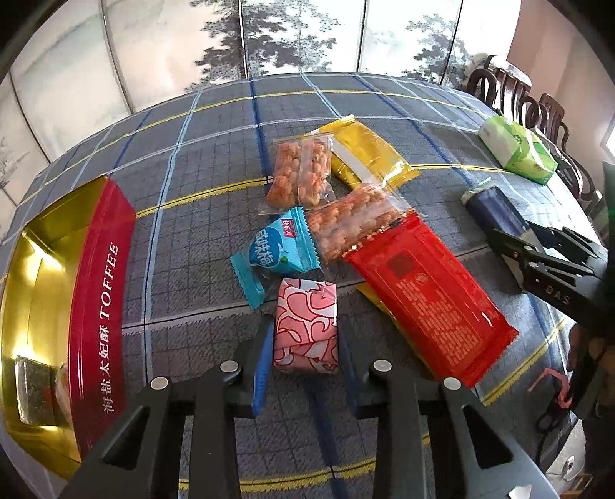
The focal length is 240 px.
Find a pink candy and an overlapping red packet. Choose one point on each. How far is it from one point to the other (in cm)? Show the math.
Pink candy: pixel (306, 326), depth ≈ 10.8 cm
Overlapping red packet: pixel (426, 303), depth ≈ 11.2 cm
Gap in the image plane ≈ 6.4 cm
Depth gap = 11.2 − 10.8 = 0.4 cm
Distance = √(gap in the image plane² + depth gap²) = √(6.4² + 0.4²) = 6.4 cm
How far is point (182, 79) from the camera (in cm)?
58.9
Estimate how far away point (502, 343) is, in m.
0.092
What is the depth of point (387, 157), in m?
0.191
